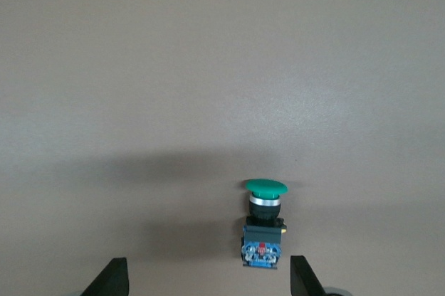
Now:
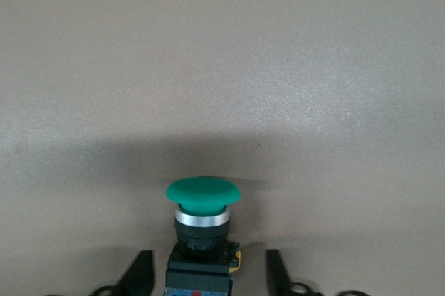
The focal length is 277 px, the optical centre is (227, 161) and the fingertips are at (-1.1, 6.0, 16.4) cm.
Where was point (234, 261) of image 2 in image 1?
[284, 226]
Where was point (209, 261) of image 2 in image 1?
[269, 225]
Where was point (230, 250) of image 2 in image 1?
[279, 222]
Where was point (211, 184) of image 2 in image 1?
[270, 183]
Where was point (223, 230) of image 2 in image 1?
[277, 209]
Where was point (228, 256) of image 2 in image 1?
[279, 224]
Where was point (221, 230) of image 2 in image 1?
[276, 208]
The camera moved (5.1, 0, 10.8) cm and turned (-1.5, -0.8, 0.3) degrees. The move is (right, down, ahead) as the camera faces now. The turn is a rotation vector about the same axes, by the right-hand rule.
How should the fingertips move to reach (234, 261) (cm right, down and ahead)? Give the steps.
Match in image 1: (284, 226)
Lens distortion: small
Without the rotation = (284, 226) rotated by (1.5, 0.8, -0.3) degrees = (288, 218)
Parallax in x = 288 - 234 = 54 px
Pixels from centre = 288 - 227 = 61 px
Depth = (focal length * move right - pixels from centre * move ahead) / parallax = (277 * 5.1 - 61 * 10.8) / 54 = (1412.7 - 658.8) / 54 = 753.9 / 54 = 14.0 cm
Right of the camera = (x - centre x) * depth / focal length = (234 - 227) * 14.0 / 277 = 0.4 cm
Down from the camera = (y - centre y) * depth / focal length = (261 - 161) * 14.0 / 277 = 5.1 cm
From the fingertips = (right, down, depth) - fingertips = (0.4, 5.1, 14.0) - (-1.1, 6.0, 16.4) = (1.5, -0.9, -2.4) cm
Is that point where the fingertips would close? maybe
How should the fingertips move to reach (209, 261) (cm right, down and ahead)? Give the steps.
Match in image 1: (269, 225)
Lens distortion: small
Without the rotation = (269, 225) rotated by (1.5, 0.8, -0.3) degrees = (273, 217)
Parallax in x = 273 - 209 = 64 px
Pixels from centre = 273 - 227 = 46 px
Depth = (focal length * move right - pixels from centre * move ahead) / parallax = (277 * 5.1 - 46 * 10.8) / 64 = (1412.7 - 496.8) / 64 = 915.9 / 64 = 14.3 cm
Right of the camera = (x - centre x) * depth / focal length = (209 - 227) * 14.3 / 277 = -0.9 cm
Down from the camera = (y - centre y) * depth / focal length = (261 - 161) * 14.3 / 277 = 5.2 cm
From the fingertips = (right, down, depth) - fingertips = (-0.9, 5.2, 14.3) - (-1.1, 6.0, 16.4) = (0.2, -0.8, -2.1) cm
Is that point where the fingertips would close? yes
